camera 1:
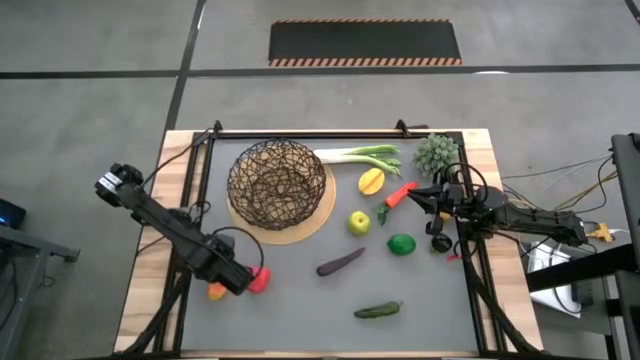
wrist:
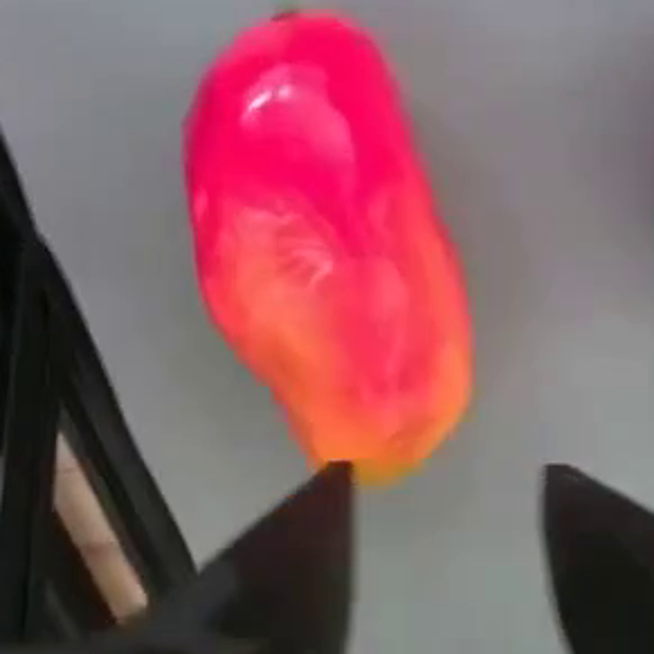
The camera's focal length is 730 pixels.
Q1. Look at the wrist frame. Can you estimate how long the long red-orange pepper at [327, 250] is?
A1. 0.102 metres.

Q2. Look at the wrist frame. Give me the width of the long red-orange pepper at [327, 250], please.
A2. 0.052 metres.

